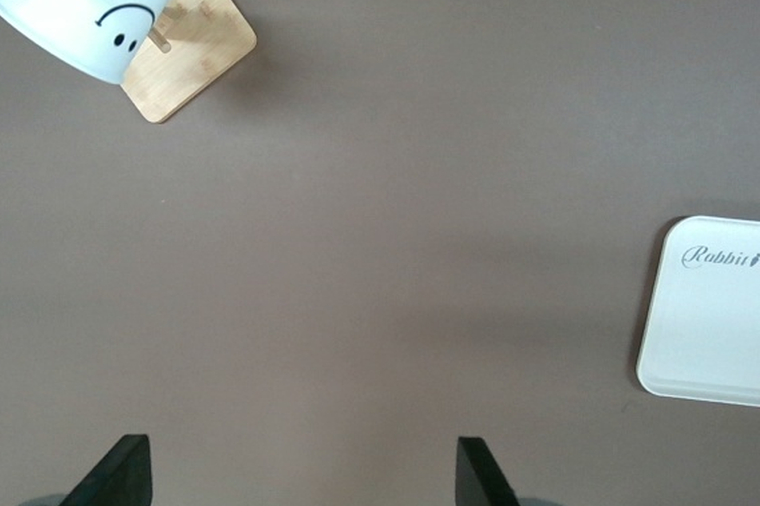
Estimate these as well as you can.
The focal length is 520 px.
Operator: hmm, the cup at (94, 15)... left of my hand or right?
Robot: left
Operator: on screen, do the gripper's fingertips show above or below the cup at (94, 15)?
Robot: below
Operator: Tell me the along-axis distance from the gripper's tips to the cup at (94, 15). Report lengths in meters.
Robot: about 0.183 m
